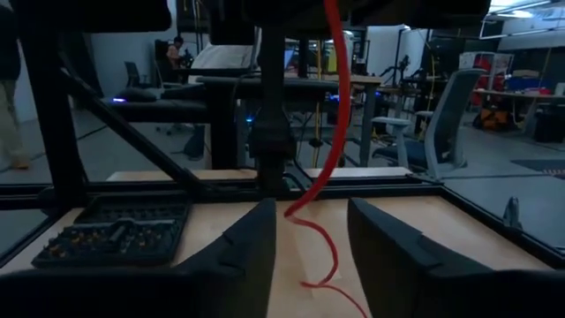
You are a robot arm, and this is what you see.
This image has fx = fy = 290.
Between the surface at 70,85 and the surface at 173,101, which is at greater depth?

the surface at 173,101

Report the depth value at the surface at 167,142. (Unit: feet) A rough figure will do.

roughly 12 ft

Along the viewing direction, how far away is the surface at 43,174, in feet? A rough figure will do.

roughly 9 ft

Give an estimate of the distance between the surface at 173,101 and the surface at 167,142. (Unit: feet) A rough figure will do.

roughly 10 ft

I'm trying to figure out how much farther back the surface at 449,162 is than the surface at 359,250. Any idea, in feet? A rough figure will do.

roughly 6 ft

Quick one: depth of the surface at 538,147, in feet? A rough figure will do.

roughly 15 ft

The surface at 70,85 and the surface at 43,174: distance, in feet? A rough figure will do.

roughly 10 ft

